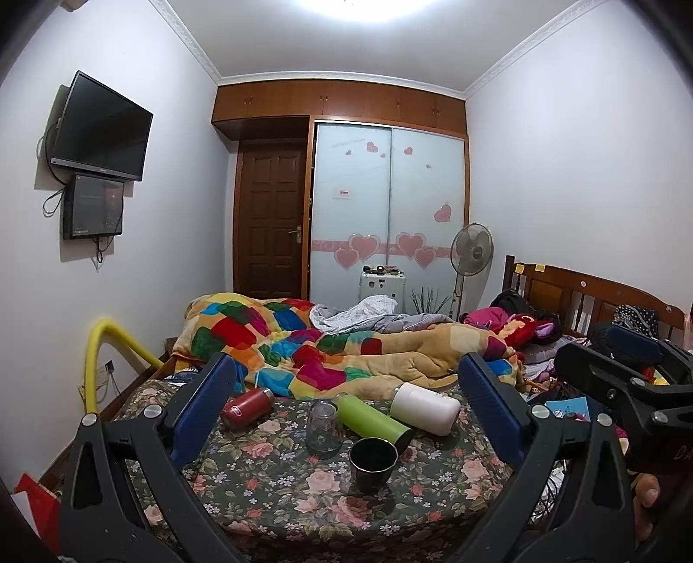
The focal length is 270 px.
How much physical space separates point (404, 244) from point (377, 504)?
2238 mm

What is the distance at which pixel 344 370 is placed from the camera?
87.6 cm

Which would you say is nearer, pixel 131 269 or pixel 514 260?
pixel 131 269

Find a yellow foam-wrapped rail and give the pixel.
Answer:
(107,327)

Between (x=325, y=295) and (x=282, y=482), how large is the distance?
210.6cm

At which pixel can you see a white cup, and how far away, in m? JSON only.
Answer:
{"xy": [426, 407], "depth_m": 0.456}

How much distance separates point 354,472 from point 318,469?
0.099 metres

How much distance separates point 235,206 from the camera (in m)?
2.789

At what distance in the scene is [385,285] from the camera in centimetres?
208.3

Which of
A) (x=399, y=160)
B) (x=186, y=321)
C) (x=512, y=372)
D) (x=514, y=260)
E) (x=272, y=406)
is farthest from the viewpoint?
(x=399, y=160)

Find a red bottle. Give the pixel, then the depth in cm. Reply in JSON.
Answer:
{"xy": [246, 407], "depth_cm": 46.6}

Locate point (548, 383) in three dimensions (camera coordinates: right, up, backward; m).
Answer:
(0.858, -0.446, -0.826)

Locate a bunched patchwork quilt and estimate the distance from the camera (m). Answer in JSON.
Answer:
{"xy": [346, 346], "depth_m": 1.016}

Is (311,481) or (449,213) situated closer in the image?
(311,481)

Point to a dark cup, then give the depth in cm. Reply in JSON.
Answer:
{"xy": [372, 464], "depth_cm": 35.5}

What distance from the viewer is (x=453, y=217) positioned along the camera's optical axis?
2364 mm

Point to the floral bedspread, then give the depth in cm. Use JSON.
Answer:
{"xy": [269, 476], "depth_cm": 34.8}

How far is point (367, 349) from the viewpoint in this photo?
1.002 m

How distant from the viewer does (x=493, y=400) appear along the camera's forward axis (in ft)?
0.270

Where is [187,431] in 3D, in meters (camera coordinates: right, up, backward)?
(-0.055, -0.053, -0.069)

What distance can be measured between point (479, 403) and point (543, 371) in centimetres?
127.5

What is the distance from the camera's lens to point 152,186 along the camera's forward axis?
1341mm

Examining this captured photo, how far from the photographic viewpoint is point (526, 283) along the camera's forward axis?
144.8 cm
